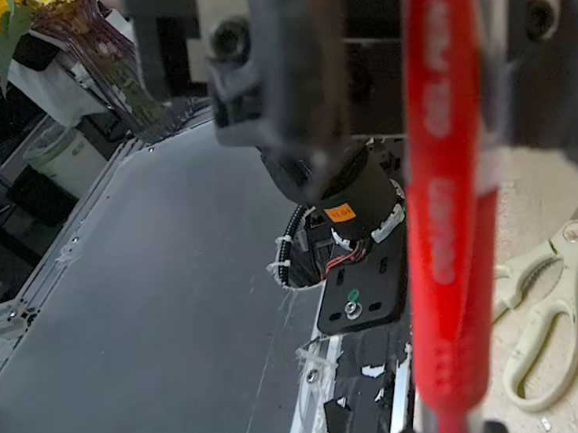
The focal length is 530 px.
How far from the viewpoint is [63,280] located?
2.567 ft

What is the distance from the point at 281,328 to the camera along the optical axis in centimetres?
46.4

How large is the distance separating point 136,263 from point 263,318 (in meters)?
0.255

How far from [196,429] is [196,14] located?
15.49 inches

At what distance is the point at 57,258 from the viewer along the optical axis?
84.3cm

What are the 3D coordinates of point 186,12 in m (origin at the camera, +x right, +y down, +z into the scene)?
(-0.019, -0.039, 0.113)

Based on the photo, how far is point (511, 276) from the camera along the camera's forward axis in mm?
336

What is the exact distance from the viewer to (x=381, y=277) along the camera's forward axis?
1.366 ft

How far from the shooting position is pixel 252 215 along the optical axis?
604 millimetres

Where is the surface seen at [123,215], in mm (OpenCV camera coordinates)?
(-207, -7, 806)

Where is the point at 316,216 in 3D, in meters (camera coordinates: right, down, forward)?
(0.030, -0.001, 0.514)

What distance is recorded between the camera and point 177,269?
0.624 metres

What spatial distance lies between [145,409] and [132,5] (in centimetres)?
44.7

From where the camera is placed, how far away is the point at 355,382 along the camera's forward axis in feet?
1.264

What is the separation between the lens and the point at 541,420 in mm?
281

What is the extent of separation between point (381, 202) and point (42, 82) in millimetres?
1503
